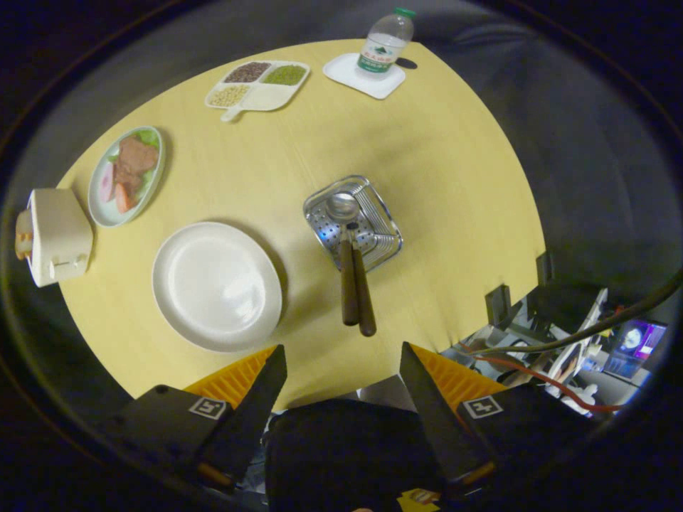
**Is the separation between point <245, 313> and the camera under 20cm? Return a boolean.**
False

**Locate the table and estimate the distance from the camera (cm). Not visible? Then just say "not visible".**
<445, 178>, 34.1cm

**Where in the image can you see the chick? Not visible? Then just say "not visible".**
not visible

